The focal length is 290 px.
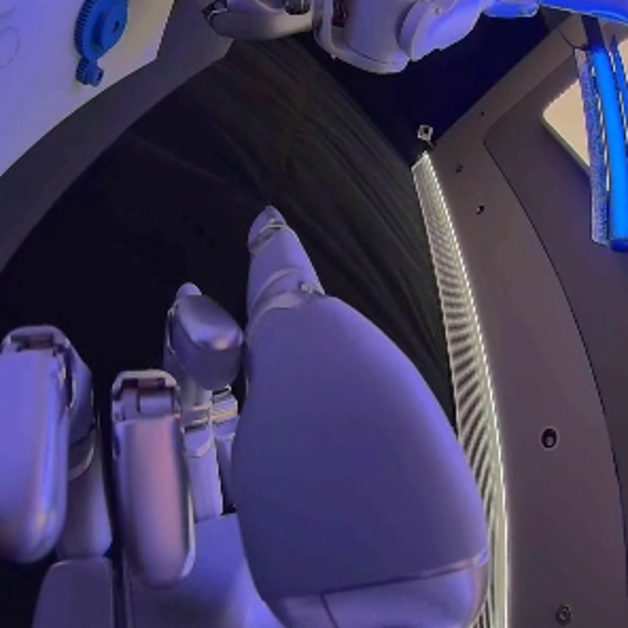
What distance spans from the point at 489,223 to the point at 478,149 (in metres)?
0.74

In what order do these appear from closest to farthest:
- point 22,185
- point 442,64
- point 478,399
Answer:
1. point 22,185
2. point 478,399
3. point 442,64

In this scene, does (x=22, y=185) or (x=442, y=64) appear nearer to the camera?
(x=22, y=185)

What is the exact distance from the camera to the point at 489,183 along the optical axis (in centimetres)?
196.7

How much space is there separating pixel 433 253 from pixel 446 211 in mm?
384

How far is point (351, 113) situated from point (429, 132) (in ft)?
3.21

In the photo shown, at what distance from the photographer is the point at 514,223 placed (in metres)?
1.67

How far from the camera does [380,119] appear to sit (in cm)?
252.5

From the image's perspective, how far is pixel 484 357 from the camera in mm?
1493

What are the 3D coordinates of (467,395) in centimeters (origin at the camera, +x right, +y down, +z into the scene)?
(86.1, 34.1, 145.6)

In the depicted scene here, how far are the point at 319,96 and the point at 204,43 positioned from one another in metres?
1.60

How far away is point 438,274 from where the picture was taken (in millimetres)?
1970

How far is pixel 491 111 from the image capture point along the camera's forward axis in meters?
2.19

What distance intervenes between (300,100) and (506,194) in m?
1.51

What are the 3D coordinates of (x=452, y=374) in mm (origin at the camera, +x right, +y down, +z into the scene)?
(819, 266, 1574)

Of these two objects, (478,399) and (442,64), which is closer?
(478,399)

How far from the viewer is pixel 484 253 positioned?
178.0cm

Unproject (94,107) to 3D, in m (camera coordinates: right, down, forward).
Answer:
(-0.250, -0.208, 0.244)

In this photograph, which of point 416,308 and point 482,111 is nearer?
point 416,308

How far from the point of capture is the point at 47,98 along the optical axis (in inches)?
5.81

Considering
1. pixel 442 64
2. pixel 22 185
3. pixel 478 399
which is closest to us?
pixel 22 185

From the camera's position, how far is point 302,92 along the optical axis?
1.66 metres

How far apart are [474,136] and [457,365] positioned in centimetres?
179.3
